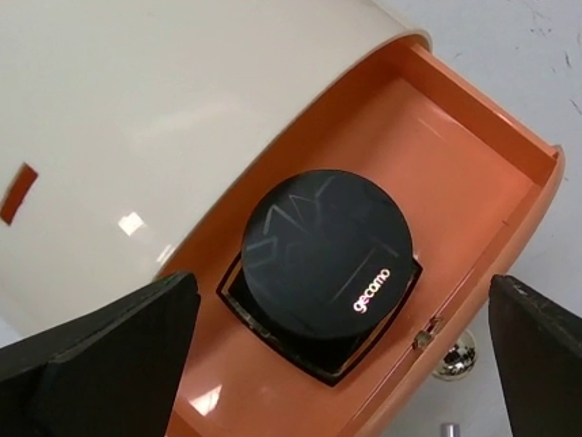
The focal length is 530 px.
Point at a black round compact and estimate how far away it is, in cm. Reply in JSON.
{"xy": [328, 262], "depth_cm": 18.7}
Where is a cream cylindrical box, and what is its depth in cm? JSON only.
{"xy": [139, 59], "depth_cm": 17.4}
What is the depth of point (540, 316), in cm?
10.8
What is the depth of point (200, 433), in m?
0.218
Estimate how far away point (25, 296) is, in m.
0.186
